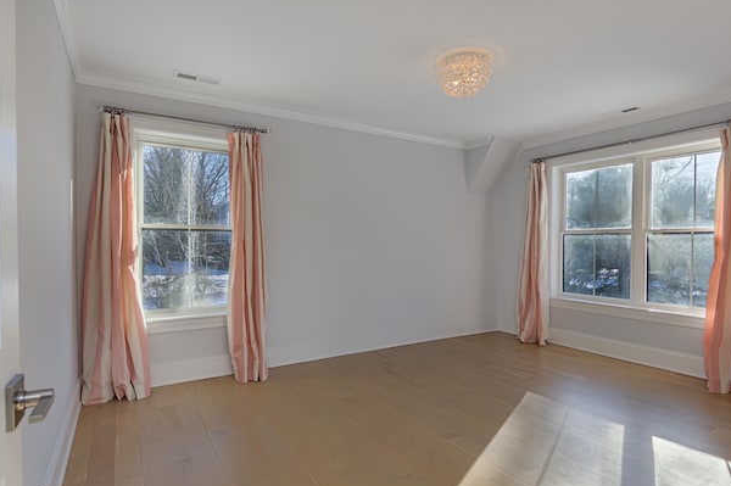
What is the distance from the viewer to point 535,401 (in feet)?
10.7

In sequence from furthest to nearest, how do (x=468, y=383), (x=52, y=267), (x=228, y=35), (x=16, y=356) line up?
(x=468, y=383), (x=228, y=35), (x=52, y=267), (x=16, y=356)

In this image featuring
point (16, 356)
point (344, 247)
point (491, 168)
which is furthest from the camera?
point (491, 168)

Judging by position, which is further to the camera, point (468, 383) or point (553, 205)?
point (553, 205)

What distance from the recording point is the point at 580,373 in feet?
13.1

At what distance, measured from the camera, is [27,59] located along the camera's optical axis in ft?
5.47

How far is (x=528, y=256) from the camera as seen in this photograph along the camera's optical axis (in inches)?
206

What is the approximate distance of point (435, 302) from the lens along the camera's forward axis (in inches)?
210

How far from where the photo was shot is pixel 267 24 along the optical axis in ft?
8.28

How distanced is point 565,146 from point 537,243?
1.24m

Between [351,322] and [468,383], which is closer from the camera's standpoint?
[468,383]

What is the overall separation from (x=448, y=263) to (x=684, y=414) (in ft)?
9.65

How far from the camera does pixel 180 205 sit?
372 cm

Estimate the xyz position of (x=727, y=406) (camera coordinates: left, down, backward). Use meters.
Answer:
(-2.89, 1.30, -3.21)

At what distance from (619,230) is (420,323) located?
255 centimetres

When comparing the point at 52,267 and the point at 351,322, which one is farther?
the point at 351,322

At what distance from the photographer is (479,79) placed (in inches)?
115

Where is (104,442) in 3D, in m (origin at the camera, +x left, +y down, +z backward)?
(1.68, 1.29, -2.51)

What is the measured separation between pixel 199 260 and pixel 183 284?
0.27m

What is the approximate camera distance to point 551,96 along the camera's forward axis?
12.3 feet

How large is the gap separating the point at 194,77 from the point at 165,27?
76 centimetres

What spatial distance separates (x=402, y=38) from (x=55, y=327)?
9.05 feet

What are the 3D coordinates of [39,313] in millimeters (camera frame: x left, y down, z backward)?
(1536, 333, -1837)
